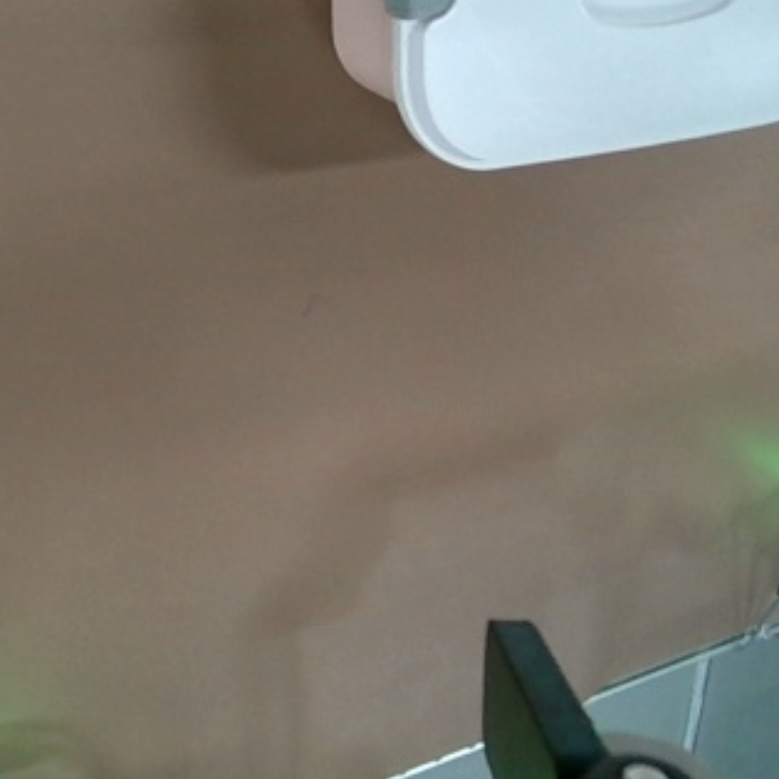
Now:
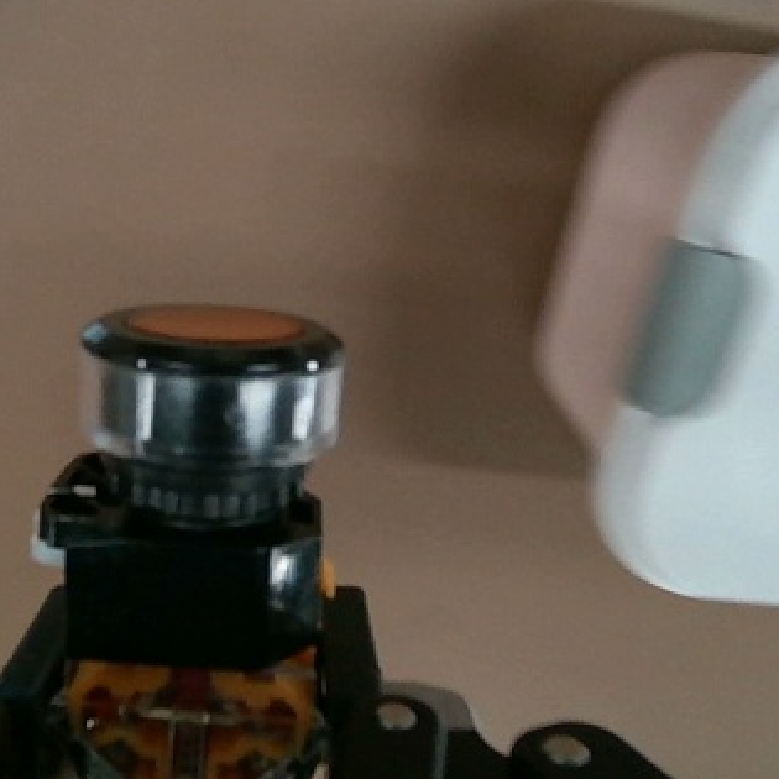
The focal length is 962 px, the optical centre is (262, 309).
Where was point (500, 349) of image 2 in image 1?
[304, 60]
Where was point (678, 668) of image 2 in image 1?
[517, 299]
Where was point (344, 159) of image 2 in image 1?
out of view
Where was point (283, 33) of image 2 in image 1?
out of view
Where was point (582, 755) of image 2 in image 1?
on the gripper
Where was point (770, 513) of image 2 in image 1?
[521, 84]
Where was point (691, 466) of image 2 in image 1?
[454, 57]
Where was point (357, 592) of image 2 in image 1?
on the gripper
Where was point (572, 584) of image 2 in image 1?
[417, 249]
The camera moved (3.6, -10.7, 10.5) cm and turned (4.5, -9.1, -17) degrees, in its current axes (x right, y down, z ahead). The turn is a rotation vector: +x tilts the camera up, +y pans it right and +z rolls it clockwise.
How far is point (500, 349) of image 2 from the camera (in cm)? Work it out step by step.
In image 1: (304, 60)
Lens distortion: small
Without the rotation = (304, 60) rotated by (-4.5, 9.1, 17) degrees = (517, 179)
Disparity in y = 179 - 349 = -170 px
Pixels from centre = 179 - 309 = -130 px
Depth = (focal length × move down - pixels from centre × move ahead) / disparity = (962 × (-10.7) - (-130) × 10.5) / (-170) = (-10293.4 - (-1365)) / (-170) = -8928.4 / (-170) = 52.5 cm
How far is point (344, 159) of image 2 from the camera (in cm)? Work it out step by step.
In image 1: out of view, so can't triangulate
Depth ≈ 47.3 cm
